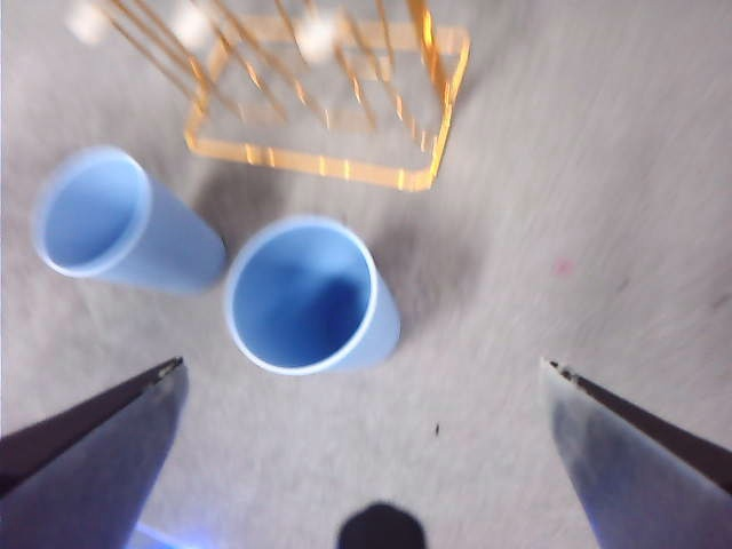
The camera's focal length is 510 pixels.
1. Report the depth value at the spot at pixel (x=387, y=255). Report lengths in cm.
Approximately 36.9 centimeters.
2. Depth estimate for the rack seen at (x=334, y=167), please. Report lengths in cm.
Approximately 40.1 centimeters.
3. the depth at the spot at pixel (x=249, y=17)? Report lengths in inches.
Approximately 18.5 inches.
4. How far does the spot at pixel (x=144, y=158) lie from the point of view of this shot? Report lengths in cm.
Approximately 46.1 centimeters.
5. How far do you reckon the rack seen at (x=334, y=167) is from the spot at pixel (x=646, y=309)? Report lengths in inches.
Approximately 9.4 inches.
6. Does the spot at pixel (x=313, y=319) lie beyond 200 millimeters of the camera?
Yes.
